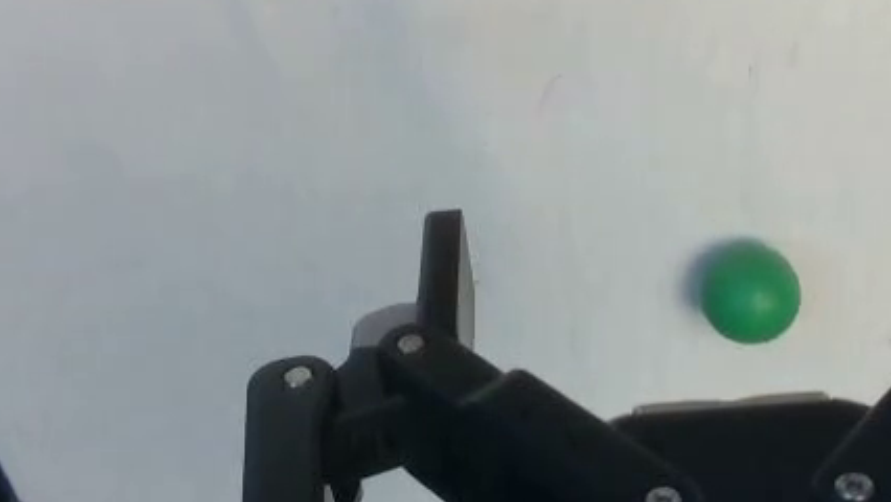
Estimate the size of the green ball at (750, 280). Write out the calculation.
Actual size ≈ 4.4 cm
Opposite edges: (750, 241), (750, 341)
Apparent size = 341 - 241 = 100 px
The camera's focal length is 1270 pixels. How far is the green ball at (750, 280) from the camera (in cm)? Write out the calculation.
Distance = focal length · actual size / apparent size = 1270 · 4.4 / 100 = 55.9 cm
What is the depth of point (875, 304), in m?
0.591
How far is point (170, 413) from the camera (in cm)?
63.7
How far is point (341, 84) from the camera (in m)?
0.514
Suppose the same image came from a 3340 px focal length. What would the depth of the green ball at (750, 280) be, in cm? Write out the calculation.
Distance = focal length · actual size / apparent size = 3340 · 4.4 / 100 = 147.0 cm
